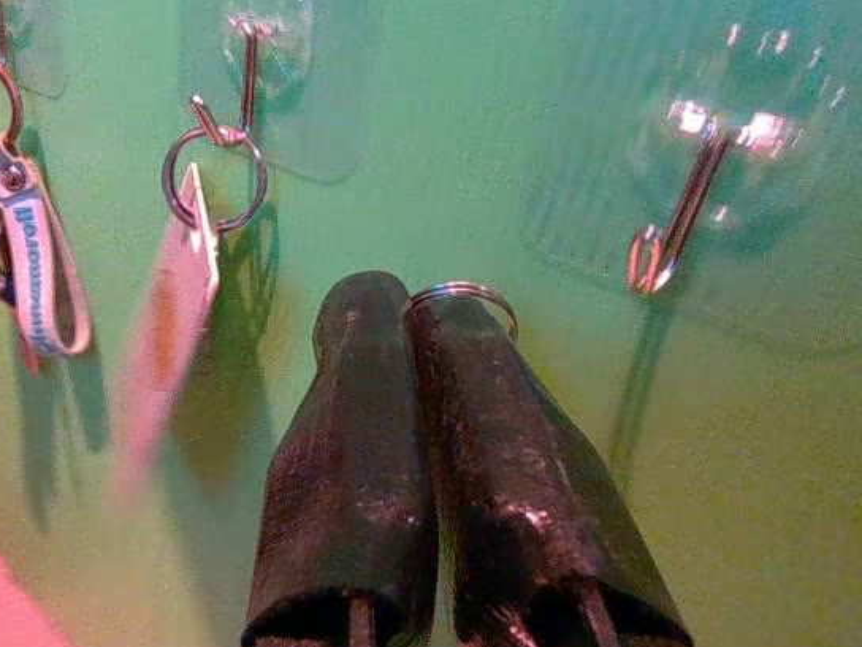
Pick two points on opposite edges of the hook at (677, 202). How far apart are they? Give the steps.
True span ~ 2.5 cm
Endpoints: (637, 290), (708, 136)
Span in pixels = sqrt((708 - 637)**2 + (290 - 136)**2) = 170 px
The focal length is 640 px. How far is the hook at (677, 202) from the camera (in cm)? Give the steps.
Depth = focal length * true span / span in pixels = 640 * 2.5 / 170 = 9.4 cm
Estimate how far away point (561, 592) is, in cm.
5.6
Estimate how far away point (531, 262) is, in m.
0.110
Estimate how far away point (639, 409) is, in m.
0.103
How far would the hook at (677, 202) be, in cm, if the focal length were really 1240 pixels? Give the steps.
Depth = focal length * true span / span in pixels = 1240 * 2.5 / 170 = 18.2 cm
